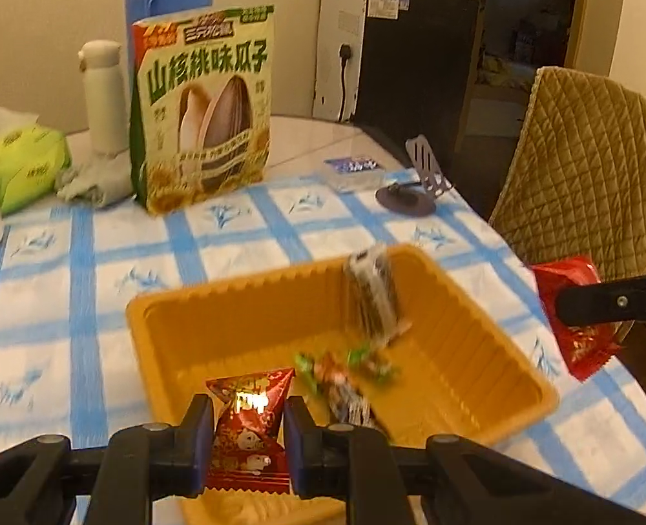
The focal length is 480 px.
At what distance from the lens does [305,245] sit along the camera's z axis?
1.846ft

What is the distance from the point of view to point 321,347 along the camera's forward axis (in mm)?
427

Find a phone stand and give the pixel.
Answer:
[411,190]

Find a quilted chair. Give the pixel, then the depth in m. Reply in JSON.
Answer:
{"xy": [599, 170], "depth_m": 0.834}

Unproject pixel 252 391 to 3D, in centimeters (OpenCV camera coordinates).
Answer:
(-2.2, 4.2, 15.0)

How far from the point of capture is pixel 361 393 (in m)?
0.39

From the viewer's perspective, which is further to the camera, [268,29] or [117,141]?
[117,141]

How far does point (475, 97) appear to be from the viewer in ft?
10.24

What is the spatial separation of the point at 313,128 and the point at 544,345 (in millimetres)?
589

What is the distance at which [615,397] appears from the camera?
1.358ft

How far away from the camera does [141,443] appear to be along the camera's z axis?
0.283 ft

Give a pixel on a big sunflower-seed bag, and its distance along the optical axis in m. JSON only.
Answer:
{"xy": [201, 106], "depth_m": 0.544}

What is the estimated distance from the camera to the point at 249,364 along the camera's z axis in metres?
0.40

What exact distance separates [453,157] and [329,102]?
0.36 m

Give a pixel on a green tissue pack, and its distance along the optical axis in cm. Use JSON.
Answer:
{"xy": [17, 161], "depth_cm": 54.8}

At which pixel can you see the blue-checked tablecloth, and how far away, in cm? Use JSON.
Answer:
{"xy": [17, 332], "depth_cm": 39.0}

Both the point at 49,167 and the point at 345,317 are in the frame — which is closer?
the point at 345,317

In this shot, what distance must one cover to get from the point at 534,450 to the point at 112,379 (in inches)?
14.33

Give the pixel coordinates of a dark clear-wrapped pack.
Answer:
[376,296]

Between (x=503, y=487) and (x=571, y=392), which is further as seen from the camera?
(x=571, y=392)

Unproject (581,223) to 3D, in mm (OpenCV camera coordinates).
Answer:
(535, -84, 886)

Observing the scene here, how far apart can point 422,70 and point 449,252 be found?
0.65m

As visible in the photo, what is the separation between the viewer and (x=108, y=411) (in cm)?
34.1
